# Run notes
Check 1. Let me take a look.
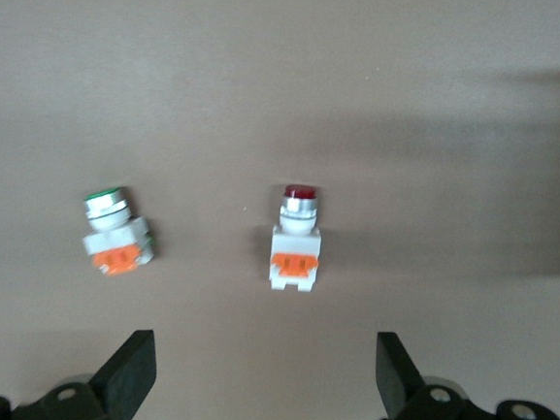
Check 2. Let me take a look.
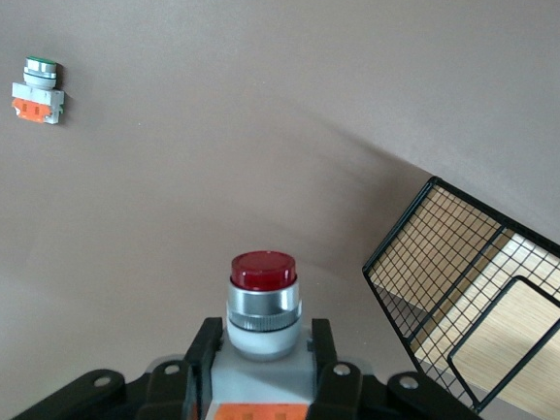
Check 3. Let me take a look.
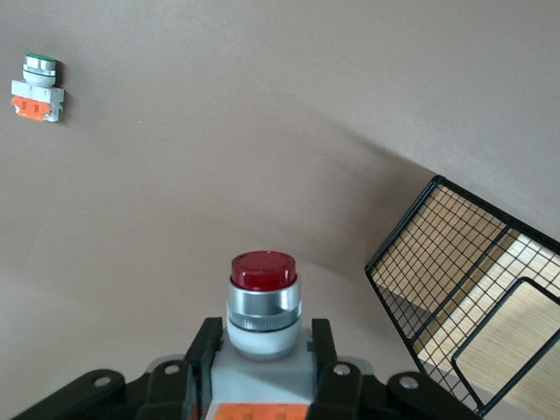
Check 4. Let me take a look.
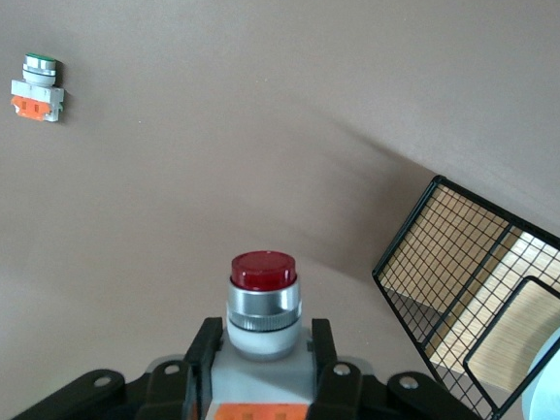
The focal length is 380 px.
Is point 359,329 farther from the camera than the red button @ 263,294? yes
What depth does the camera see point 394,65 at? 41.7 centimetres
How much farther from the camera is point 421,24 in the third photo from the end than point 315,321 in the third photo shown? 25.5 centimetres
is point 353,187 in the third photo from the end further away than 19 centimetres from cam yes
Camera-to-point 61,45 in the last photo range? 39.3 centimetres
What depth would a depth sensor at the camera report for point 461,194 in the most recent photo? 41.1 centimetres
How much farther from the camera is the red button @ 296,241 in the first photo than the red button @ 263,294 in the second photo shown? 15.7 centimetres
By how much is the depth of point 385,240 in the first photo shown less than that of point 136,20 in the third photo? 7.5 centimetres
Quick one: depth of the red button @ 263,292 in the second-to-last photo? 12.9 centimetres
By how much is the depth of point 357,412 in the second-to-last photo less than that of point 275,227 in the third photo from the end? 39.2 centimetres
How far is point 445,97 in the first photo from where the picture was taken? 28.5 centimetres
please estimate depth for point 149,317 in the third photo 51.4 centimetres
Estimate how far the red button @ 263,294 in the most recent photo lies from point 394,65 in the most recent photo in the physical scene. 37.0 centimetres
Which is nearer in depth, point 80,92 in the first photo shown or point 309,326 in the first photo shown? point 80,92 in the first photo shown
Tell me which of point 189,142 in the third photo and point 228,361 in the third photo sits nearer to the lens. point 228,361 in the third photo
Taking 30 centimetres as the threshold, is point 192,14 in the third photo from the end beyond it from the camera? yes
